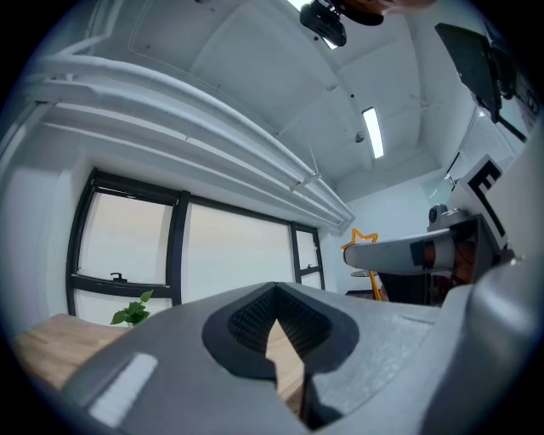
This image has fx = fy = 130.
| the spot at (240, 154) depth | 0.96 m |
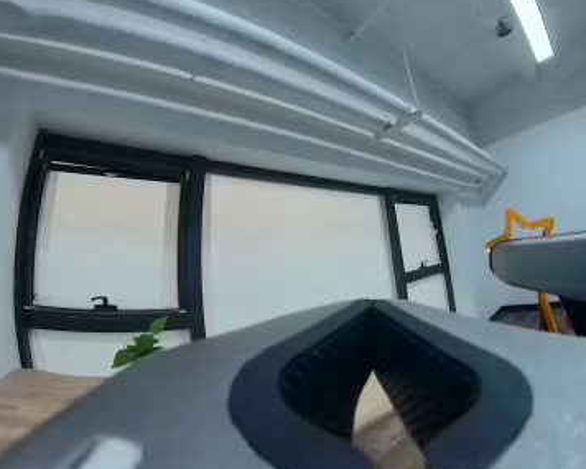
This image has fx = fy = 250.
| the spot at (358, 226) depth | 2.01 m |
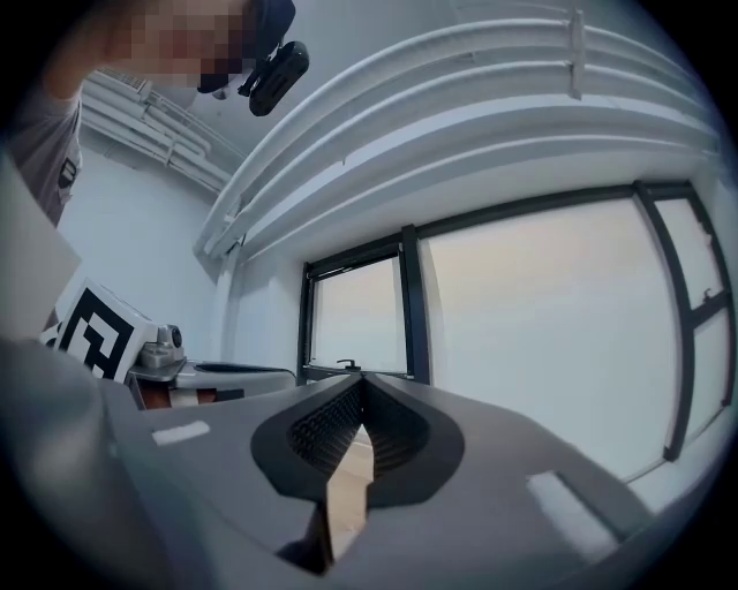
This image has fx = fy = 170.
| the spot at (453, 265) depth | 0.89 m |
